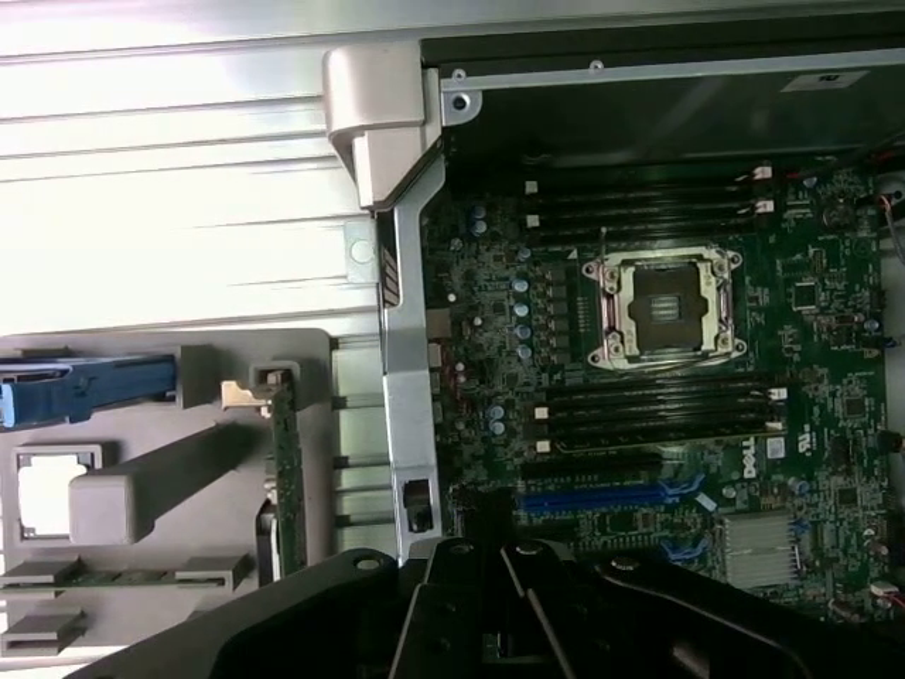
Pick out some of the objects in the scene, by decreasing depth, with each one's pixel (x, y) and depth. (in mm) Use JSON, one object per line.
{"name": "green circuit board", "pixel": [793, 514], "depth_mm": 352}
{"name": "green computer motherboard", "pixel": [682, 364], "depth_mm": 346}
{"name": "blue plastic part", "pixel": [676, 555], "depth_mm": 346}
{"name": "blue plastic part", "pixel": [661, 492], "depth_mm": 345}
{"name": "silver CPU chip", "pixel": [665, 306], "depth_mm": 344}
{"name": "blue plastic part", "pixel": [33, 392], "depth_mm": 208}

